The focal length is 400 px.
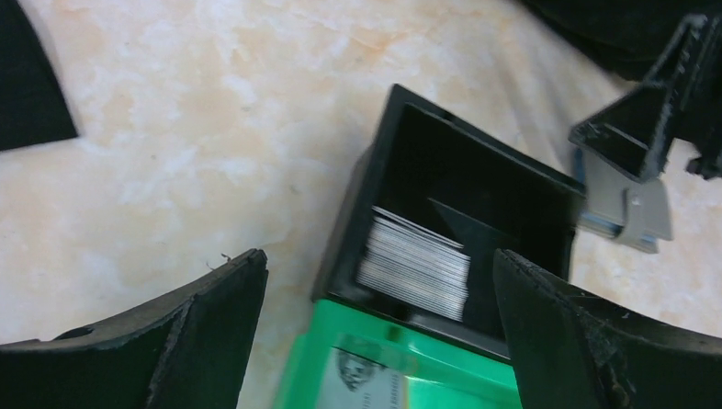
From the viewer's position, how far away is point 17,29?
217mm

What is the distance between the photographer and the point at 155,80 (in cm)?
24.7

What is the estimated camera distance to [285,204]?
0.252 metres

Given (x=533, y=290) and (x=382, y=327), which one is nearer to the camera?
(x=533, y=290)

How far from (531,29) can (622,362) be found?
1.384 feet

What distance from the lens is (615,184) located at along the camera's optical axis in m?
0.350

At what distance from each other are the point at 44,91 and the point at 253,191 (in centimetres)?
11.7

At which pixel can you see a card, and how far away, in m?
[364, 388], 0.210 m

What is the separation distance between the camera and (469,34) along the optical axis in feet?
1.211

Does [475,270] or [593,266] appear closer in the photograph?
[475,270]

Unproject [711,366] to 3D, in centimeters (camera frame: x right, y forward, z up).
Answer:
(4.6, 4.9, -2.1)

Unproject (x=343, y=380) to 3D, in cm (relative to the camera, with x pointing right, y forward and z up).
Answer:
(-0.9, 20.7, -9.2)

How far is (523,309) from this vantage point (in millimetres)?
115

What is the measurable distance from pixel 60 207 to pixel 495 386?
0.239m

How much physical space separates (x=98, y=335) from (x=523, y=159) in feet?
0.726

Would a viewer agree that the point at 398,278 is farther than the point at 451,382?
No

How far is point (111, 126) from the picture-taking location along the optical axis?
0.230 meters

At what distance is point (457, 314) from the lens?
0.602 feet
